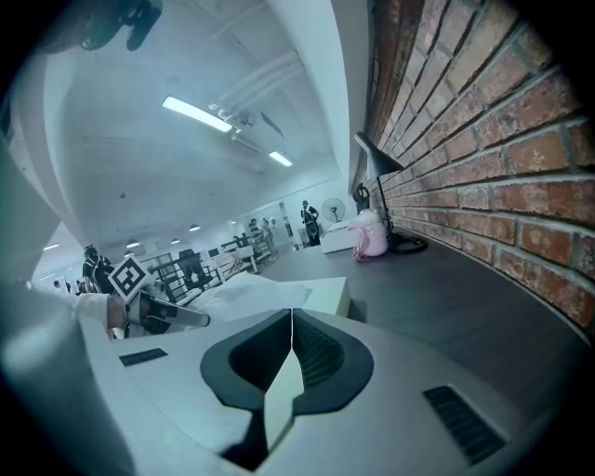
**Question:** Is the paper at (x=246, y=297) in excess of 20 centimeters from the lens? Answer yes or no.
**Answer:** yes

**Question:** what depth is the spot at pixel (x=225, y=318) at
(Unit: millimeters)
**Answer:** It's roughly 235 millimeters from the lens.

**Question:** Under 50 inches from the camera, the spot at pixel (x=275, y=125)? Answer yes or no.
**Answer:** no

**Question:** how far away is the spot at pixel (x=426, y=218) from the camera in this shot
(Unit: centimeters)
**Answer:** Looks like 44.0 centimeters.

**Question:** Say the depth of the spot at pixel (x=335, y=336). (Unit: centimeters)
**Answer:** 6.7 centimeters.

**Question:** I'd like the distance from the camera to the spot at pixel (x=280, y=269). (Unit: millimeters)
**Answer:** The camera is 723 millimeters from the spot at pixel (x=280, y=269).

